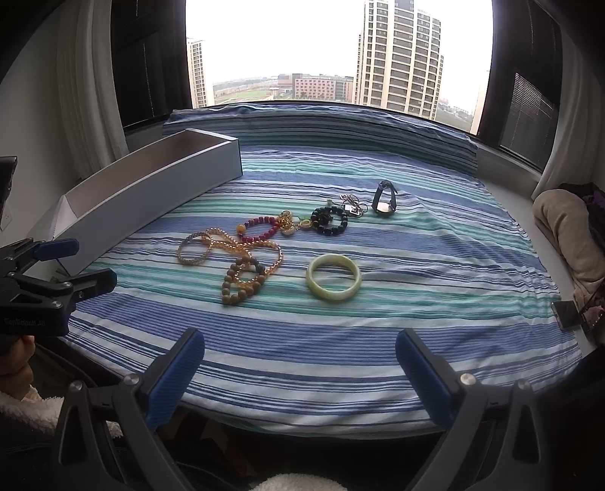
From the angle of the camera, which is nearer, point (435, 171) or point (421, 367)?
point (421, 367)

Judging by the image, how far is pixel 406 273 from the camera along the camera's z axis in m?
0.33

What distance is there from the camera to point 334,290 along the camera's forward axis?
318mm

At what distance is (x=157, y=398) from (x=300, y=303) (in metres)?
0.25

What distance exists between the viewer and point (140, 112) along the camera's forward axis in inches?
29.70

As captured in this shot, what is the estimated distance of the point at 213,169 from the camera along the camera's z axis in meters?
0.48

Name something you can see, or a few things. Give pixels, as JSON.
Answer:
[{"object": "pale green bangle", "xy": [334, 277]}]

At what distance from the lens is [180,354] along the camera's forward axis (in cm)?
8.8

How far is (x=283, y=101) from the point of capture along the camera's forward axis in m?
0.73

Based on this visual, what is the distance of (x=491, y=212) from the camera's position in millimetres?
486

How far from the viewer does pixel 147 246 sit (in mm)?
375

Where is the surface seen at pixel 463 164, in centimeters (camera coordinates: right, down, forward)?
(60.7, -35.7, 65.1)

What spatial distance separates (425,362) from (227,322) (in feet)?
0.82

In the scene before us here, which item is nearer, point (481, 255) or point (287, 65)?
point (481, 255)

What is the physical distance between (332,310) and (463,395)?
9.50 inches

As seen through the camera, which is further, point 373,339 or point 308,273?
point 308,273

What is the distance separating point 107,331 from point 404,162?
2.818 feet

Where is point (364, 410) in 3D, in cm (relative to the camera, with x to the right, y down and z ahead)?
(7.0, 16.0, 20.5)
